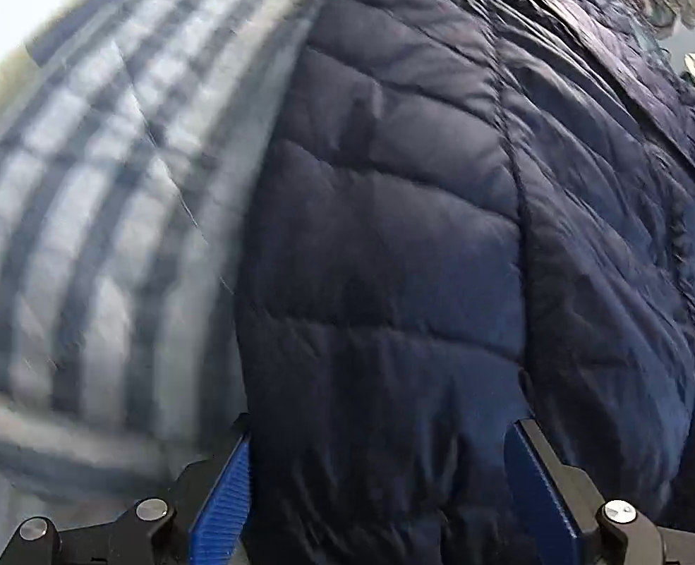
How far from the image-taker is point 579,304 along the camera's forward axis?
0.155m

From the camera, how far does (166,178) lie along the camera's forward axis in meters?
0.124

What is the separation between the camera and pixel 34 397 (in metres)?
0.088

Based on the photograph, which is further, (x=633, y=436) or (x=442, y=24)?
(x=442, y=24)

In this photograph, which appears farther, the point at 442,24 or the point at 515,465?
the point at 442,24

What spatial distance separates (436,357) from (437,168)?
2.77 inches

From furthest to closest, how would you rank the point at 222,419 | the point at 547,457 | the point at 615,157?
the point at 615,157
the point at 222,419
the point at 547,457

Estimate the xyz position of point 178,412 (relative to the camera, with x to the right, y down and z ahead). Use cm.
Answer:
(-4.5, 3.3, 10.5)

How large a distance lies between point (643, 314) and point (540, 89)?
143 millimetres

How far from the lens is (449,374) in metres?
0.127

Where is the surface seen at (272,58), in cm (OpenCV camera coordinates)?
(-3.2, -9.4, 16.3)

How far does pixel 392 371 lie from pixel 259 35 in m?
0.147

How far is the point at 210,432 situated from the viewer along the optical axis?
0.354ft

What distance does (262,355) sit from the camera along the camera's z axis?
109 millimetres

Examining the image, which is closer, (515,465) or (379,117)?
(515,465)

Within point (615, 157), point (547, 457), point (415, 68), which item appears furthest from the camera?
point (615, 157)

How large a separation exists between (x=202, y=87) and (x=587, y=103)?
0.810 feet

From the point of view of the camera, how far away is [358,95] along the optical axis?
0.528 ft

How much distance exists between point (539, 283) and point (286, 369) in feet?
0.334

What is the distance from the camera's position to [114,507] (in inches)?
3.77

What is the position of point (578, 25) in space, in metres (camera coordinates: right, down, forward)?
(0.224, -0.266, 0.337)

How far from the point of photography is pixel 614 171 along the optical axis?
0.242 meters
